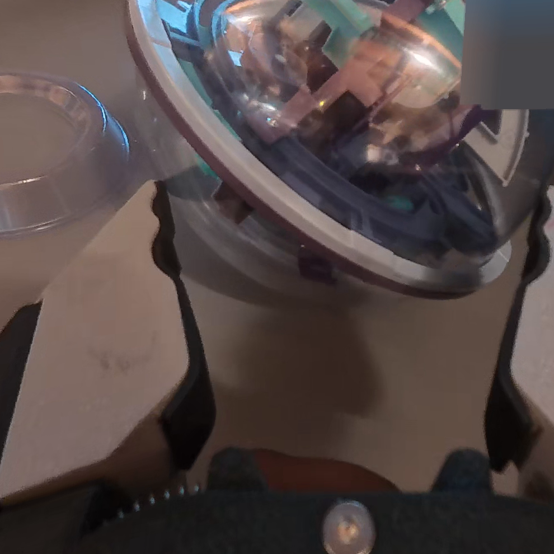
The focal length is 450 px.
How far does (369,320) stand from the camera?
0.212 metres

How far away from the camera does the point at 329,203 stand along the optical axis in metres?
0.104

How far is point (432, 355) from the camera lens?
0.205 meters

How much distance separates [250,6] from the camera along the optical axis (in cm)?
11.2

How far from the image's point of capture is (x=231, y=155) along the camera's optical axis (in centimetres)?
10.4

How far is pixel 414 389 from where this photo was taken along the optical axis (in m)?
0.196

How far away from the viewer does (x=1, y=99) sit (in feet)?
0.860

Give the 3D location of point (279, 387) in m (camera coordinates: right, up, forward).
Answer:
(0.004, -0.043, 0.190)

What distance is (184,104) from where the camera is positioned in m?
0.107

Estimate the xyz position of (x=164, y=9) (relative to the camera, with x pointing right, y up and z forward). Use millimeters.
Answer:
(-29, 72, 120)

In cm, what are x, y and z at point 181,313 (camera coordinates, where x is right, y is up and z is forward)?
(-1.6, -0.6, 8.9)

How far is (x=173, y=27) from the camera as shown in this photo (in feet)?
0.383
